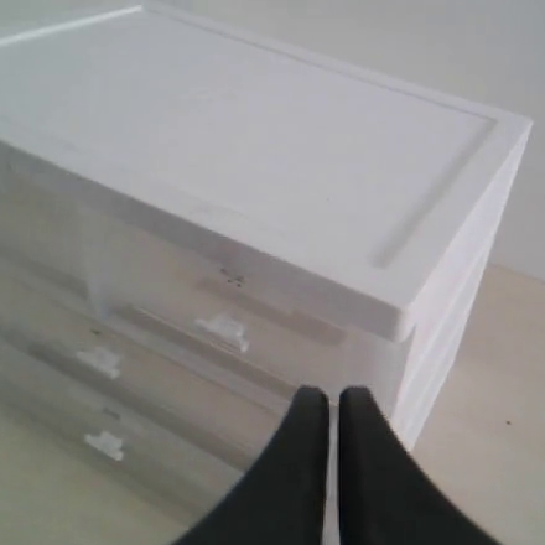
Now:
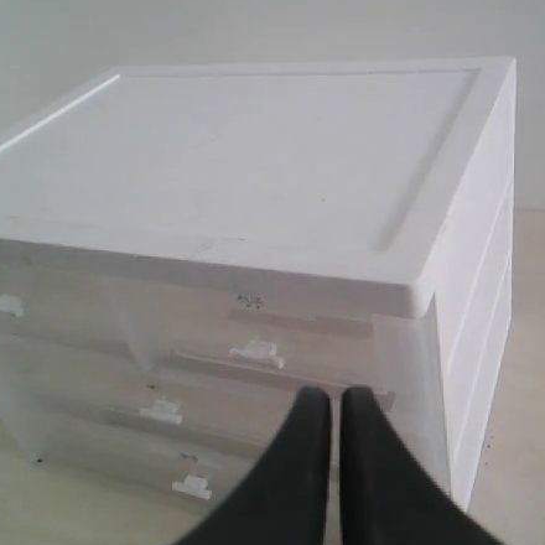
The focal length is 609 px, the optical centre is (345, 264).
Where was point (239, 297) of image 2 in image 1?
[221, 270]
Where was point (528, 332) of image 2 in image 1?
[468, 381]
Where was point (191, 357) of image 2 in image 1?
[148, 314]
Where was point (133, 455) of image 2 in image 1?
[49, 394]
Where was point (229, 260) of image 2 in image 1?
[225, 231]
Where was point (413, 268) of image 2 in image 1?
[407, 293]
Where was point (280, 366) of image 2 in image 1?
[243, 349]
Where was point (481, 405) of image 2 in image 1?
[410, 439]
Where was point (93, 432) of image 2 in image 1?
[15, 361]
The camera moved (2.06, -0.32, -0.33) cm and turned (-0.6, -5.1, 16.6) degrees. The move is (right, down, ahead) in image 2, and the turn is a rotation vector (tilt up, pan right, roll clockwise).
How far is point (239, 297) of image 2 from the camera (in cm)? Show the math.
Match in image 1: (221, 270)
Lens distortion: small
Without the rotation = (221, 270) rotated by (0.6, 5.1, -16.6) degrees = (282, 291)
Disparity in x = 282 - 239 = 43 px
Pixels from centre = 282 - 345 = -63 px
Depth = (focal length * move right - pixels from centre * move ahead) / disparity = (609 * 2.06 - (-63) * (-0.33)) / 43 = (1254.54 - 20.79) / 43 = 1233.75 / 43 = 28.7 cm
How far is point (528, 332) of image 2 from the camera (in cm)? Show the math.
Match in image 1: (468, 381)
Lens distortion: small
Without the rotation = (468, 381) rotated by (0.6, 5.1, -16.6) degrees = (553, 328)
Disparity in x = 553 - 528 = 25 px
Pixels from centre = 553 - 345 = 208 px
Depth = (focal length * move right - pixels from centre * move ahead) / disparity = (609 * 2.06 - 208 * (-0.33)) / 25 = (1254.54 - (-68.64)) / 25 = 1323.18 / 25 = 52.9 cm
